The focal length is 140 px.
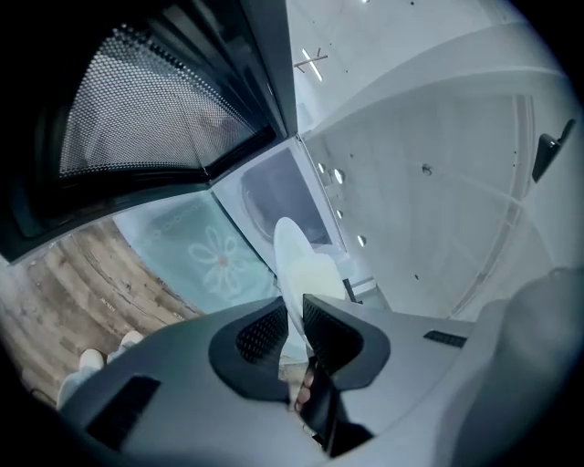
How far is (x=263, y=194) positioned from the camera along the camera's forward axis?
32.4 cm

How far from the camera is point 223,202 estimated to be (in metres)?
0.320

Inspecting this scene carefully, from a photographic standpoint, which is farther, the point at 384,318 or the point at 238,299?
the point at 238,299

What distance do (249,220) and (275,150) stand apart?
0.602ft

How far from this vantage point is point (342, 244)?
1.282 ft

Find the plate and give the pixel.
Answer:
(289, 264)

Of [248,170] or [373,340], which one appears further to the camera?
[248,170]

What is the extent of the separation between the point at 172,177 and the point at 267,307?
21.0 cm

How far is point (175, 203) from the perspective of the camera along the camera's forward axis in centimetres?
20.5

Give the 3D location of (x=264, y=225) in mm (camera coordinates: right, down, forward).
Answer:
(-81, -14, 367)

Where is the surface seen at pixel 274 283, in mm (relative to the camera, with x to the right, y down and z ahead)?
(-65, 172, 434)

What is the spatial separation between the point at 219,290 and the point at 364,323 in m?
0.259

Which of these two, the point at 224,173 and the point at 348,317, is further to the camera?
the point at 224,173

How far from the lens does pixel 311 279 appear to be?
13.6 centimetres

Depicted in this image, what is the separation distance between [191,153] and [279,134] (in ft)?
0.471

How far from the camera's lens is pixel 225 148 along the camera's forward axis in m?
0.189

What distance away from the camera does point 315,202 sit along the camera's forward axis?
1.083 ft

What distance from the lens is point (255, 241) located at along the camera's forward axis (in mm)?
380
